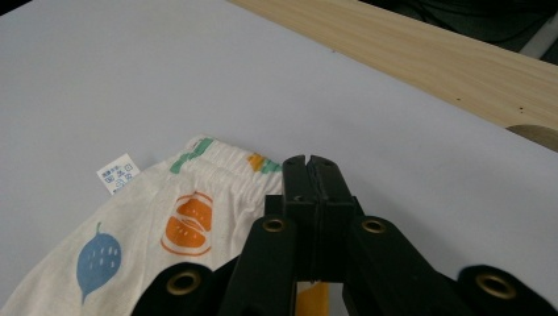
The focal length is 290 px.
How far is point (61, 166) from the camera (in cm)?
20.3
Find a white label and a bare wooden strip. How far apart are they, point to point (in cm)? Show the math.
White label: at (120, 173), depth ≈ 19.0 cm
Bare wooden strip: at (427, 54), depth ≈ 23.9 cm
Gap across the image ≈ 25.0 cm
Depth gap = 23.9 - 19.0 = 4.9 cm
Distance = sqrt(gap across the image^2 + depth gap^2) = sqrt(25.0^2 + 4.9^2) = 25.5 cm
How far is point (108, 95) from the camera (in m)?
0.243
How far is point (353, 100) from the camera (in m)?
0.194
